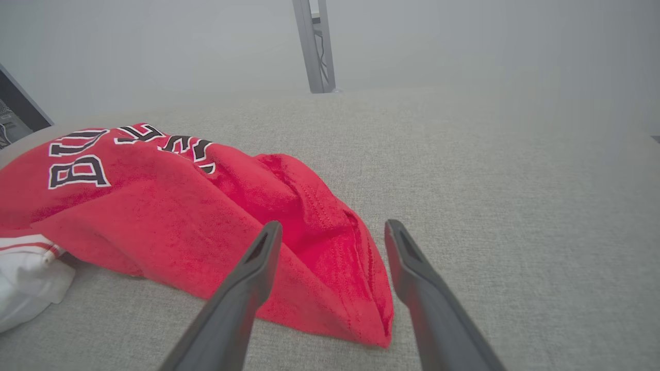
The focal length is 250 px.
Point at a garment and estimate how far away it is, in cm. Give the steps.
Location: (181, 206)
Edge pixels: (184, 290), (229, 146)
Apparent size = √((229 - 184)² + (290 - 146)²) = 151 px
Actual size ≈ 11.0 cm
Distance = focal length × actual size / apparent size = 250 × 11.0 / 151 = 18.2 cm
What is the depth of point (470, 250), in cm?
17.0
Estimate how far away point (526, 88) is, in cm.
31.9
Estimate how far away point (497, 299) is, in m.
0.15
